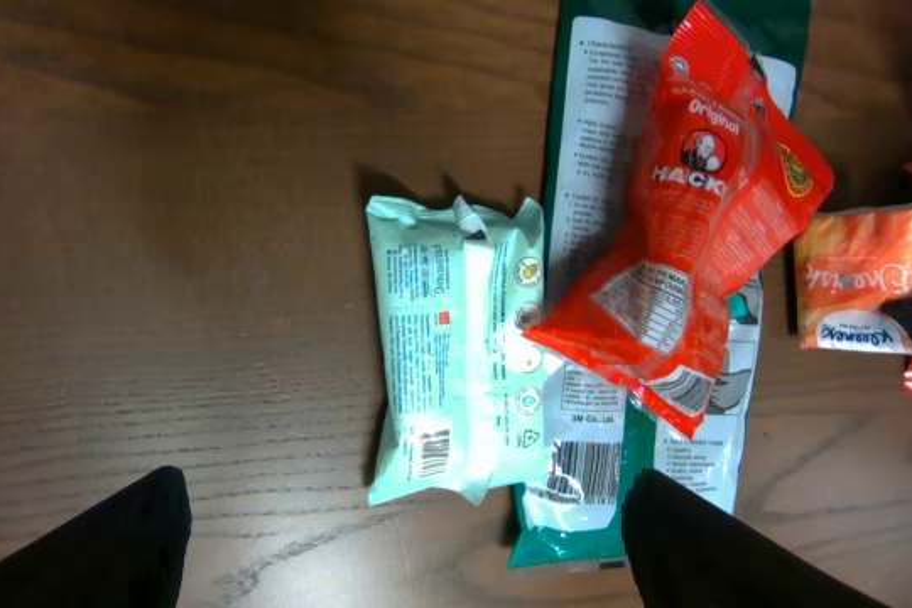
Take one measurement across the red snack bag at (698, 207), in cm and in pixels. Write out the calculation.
Real span ≈ 14.6 cm
Edges: (605, 376), (766, 86)
Span in pixels = √((766 - 605)² + (376 - 86)²) = 332 px
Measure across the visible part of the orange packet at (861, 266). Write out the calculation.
Real span ≈ 7.2 cm
Edges: (861, 210), (861, 350)
Span in pixels = 350 - 210 = 140 px
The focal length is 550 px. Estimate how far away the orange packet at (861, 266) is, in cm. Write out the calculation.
Distance = focal length · real span / span in pixels = 550 · 7.2 / 140 = 28.3 cm
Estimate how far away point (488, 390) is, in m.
0.23
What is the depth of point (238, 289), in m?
0.22
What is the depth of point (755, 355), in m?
0.29
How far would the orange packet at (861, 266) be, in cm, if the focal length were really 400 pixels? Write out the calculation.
Distance = focal length · real span / span in pixels = 400 · 7.2 / 140 = 20.6 cm
